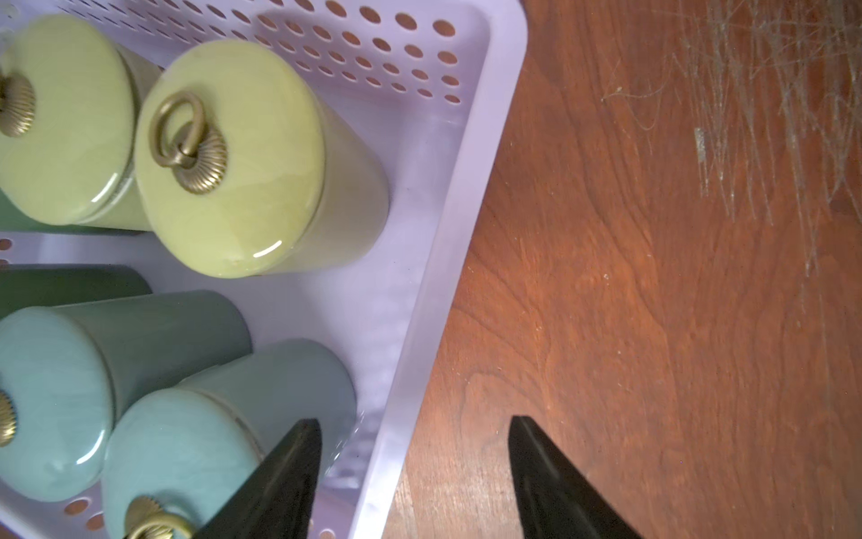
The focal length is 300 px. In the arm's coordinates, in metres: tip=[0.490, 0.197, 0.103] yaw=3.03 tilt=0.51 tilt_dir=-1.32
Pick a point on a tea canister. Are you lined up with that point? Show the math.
Tea canister: pixel (193, 439)
Going straight down, the gripper lands at: (449, 360)
Offset right in the image ≈ -0.085 m
Offset up in the image ≈ -0.008 m
Image right, in the arm's axes = (cos(yaw), sin(yaw)) = (cos(3.03), sin(3.03)) = (-0.994, 0.111)
Image up, in the arm's axes = (-sin(yaw), cos(yaw)) = (-0.111, -0.994)
Move = offset right * image right + offset up * image up = -0.085 * (-0.994, 0.111) + (-0.008) * (-0.111, -0.994) = (0.085, -0.001) m
New position = tip + move = (0.490, 0.197) + (0.085, -0.001) = (0.575, 0.196) m
Length of the move = sqrt(0.085^2 + (-0.001)^2) = 0.085 m
Lined up (within 0.02 m)? 0.085 >= 0.02, so no
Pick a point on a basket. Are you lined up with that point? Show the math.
Basket: pixel (414, 66)
Going straight down, the gripper lands at: (449, 360)
Offset right in the image ≈ -0.012 m
Offset up in the image ≈ 0.134 m
Image right, in the arm's axes = (cos(yaw), sin(yaw)) = (cos(3.03), sin(3.03)) = (-0.994, 0.111)
Image up, in the arm's axes = (-sin(yaw), cos(yaw)) = (-0.111, -0.994)
Move = offset right * image right + offset up * image up = -0.012 * (-0.994, 0.111) + 0.134 * (-0.111, -0.994) = (-0.003, -0.135) m
New position = tip + move = (0.490, 0.197) + (-0.003, -0.135) = (0.487, 0.062) m
Length of the move = sqrt((-0.003)^2 + (-0.135)^2) = 0.135 m
Lined up (within 0.02 m)? 0.135 >= 0.02, so no
